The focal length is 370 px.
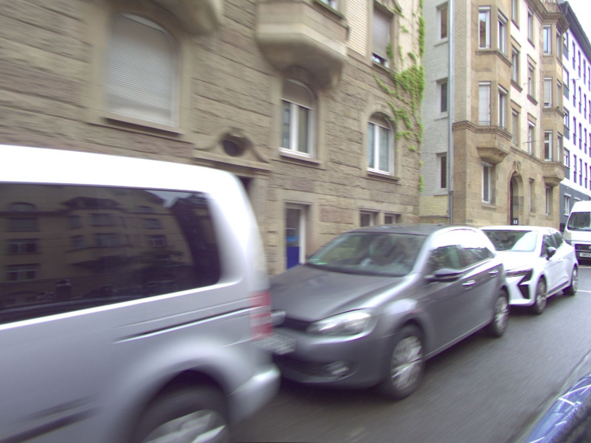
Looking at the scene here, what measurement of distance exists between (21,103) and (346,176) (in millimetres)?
7293

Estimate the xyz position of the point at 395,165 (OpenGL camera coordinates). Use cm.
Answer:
(320, 173, -1201)

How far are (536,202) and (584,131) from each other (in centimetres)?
1498

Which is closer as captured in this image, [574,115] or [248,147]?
[248,147]

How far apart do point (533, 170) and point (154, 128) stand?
22405mm

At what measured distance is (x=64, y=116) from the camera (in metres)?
5.43

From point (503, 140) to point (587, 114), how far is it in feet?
74.3

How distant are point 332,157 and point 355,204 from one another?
153cm

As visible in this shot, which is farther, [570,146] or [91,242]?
[570,146]

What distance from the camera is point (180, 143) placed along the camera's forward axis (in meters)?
6.70

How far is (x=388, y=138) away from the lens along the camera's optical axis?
12.1 meters

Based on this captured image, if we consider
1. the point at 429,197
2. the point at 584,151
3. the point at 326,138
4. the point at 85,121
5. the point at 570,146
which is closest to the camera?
the point at 85,121

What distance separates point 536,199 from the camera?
74.0ft

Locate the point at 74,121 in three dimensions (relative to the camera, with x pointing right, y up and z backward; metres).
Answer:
(-3.42, 1.50, -5.48)

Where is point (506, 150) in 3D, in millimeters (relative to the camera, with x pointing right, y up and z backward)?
(9645, 3137, -17355)

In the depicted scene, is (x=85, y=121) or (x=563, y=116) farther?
(x=563, y=116)

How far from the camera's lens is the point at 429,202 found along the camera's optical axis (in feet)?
55.2

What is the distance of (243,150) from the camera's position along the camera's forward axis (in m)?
7.91

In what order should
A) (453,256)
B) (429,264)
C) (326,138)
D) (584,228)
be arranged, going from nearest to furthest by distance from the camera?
1. (453,256)
2. (429,264)
3. (326,138)
4. (584,228)

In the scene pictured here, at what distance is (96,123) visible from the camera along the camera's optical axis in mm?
5714

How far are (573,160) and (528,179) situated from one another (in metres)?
11.4

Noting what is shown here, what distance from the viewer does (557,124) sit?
23713 millimetres

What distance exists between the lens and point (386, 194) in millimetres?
11426
